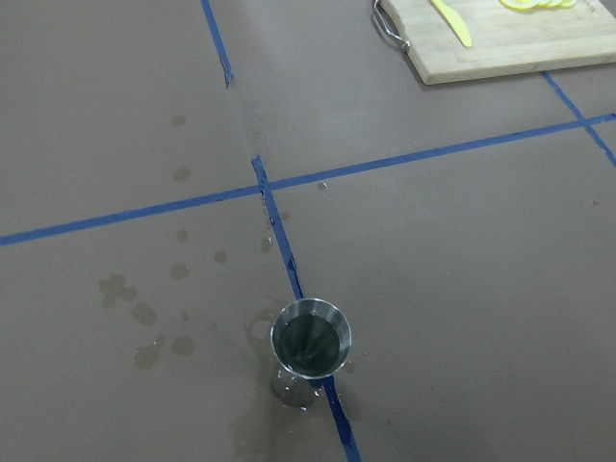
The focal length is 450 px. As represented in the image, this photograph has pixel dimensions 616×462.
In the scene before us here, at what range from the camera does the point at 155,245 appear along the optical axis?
410 millimetres

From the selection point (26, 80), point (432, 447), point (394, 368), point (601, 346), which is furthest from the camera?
point (26, 80)

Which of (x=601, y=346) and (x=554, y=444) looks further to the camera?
(x=601, y=346)

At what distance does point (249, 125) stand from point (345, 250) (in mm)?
181

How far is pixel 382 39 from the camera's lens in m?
0.587

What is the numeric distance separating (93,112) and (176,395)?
0.317 m

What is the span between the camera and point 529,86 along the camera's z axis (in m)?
0.569

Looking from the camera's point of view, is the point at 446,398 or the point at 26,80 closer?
the point at 446,398

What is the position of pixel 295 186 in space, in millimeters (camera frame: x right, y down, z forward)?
(-13, -48, 458)

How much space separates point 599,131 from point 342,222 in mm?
353

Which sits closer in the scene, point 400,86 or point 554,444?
point 554,444

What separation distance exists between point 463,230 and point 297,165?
18.2 centimetres

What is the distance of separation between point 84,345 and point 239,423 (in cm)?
14.1

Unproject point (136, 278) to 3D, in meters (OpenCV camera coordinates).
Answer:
(-0.151, 0.040, 0.393)

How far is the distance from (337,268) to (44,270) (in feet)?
0.846

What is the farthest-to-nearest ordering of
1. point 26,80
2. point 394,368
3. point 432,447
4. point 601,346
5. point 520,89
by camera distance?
point 520,89 → point 26,80 → point 601,346 → point 394,368 → point 432,447

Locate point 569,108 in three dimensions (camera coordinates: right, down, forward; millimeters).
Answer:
(324, -156, 555)

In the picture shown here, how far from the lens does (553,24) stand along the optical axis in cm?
61.1

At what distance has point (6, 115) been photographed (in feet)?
1.539

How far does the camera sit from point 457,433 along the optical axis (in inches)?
13.92

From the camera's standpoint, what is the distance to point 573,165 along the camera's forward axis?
0.509 meters

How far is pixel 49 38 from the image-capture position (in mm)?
532

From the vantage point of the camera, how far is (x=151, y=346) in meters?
0.365
